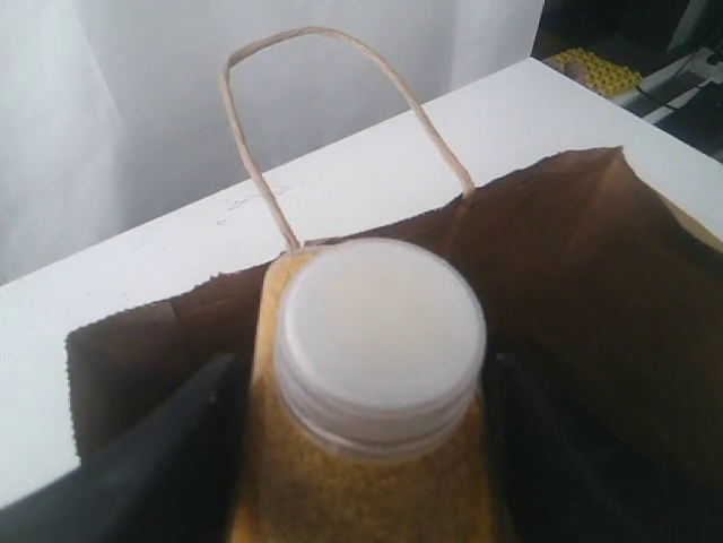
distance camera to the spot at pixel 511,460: 10.5 centimetres
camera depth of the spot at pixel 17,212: 54.1 centimetres
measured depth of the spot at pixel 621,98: 195.2 centimetres
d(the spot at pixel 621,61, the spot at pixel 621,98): 31.8 centimetres
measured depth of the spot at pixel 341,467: 8.4 centimetres
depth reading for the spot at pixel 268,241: 53.8 centimetres
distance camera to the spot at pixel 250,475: 9.1 centimetres
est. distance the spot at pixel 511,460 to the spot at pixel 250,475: 4.8 centimetres
